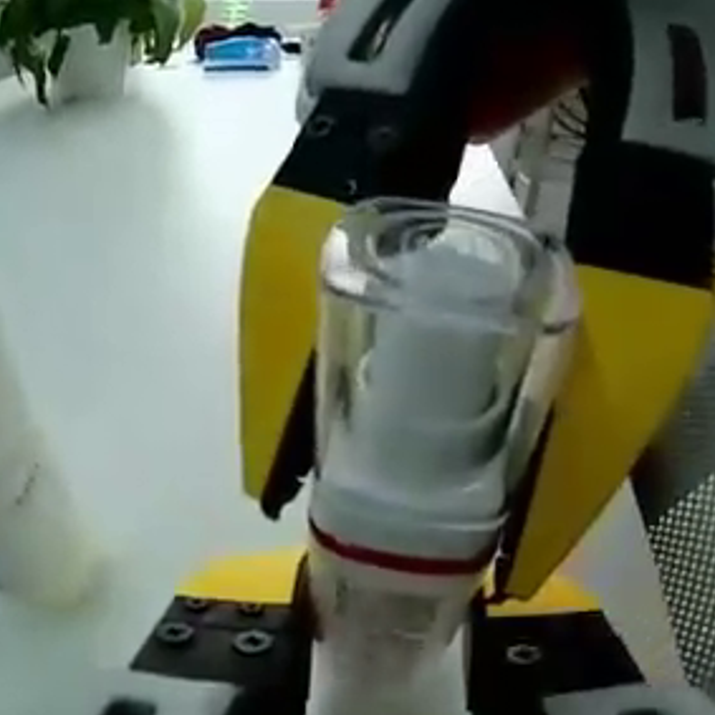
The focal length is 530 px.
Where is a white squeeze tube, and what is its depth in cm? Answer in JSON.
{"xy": [423, 322], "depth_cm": 5.7}
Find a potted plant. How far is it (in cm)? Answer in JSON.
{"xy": [92, 1], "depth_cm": 57.4}
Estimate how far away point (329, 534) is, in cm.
7.0
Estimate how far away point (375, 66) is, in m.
0.09
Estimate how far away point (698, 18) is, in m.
0.08
